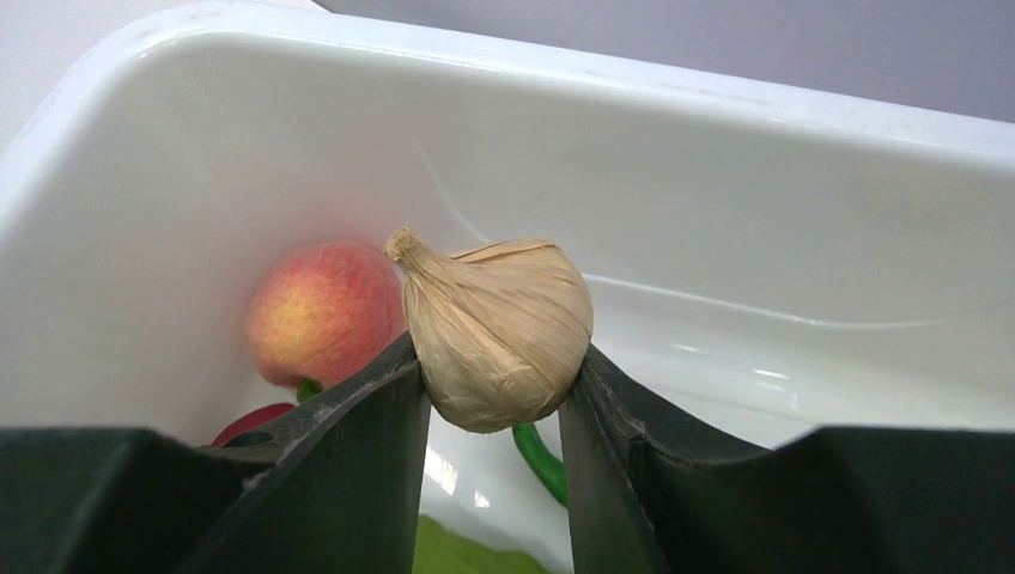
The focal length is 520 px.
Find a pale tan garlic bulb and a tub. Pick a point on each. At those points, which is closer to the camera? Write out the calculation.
Pale tan garlic bulb: at (497, 324), depth ~ 10.7 cm
Tub: at (718, 179), depth ~ 17.5 cm
Depths: 10.7 < 17.5
Answer: pale tan garlic bulb
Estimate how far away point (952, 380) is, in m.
0.238
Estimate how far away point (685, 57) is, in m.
0.337
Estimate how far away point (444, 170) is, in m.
0.204
